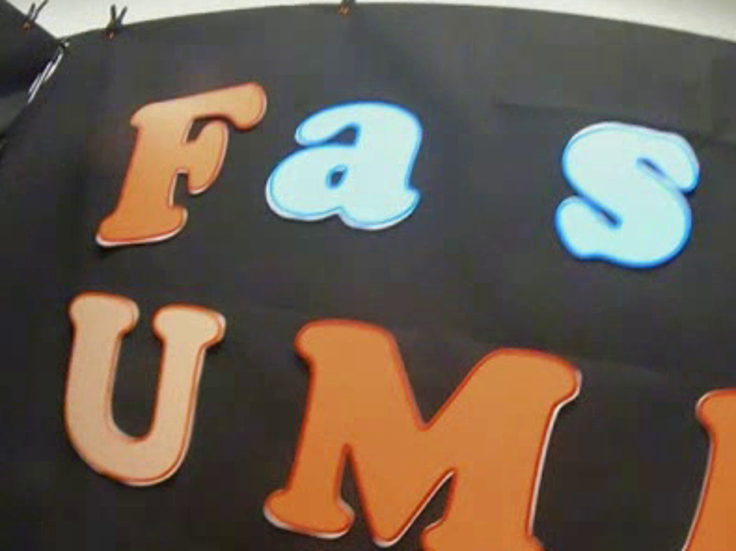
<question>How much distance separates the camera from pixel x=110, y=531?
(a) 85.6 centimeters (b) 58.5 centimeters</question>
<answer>a</answer>
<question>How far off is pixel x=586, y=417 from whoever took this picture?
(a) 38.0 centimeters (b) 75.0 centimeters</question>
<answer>b</answer>
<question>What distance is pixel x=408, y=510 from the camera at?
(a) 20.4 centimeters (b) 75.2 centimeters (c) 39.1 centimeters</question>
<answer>b</answer>
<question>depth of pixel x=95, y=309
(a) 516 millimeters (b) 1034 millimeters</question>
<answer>b</answer>
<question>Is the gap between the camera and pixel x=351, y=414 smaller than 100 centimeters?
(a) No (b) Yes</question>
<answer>b</answer>
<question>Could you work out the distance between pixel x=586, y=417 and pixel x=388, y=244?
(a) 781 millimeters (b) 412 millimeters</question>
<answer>b</answer>
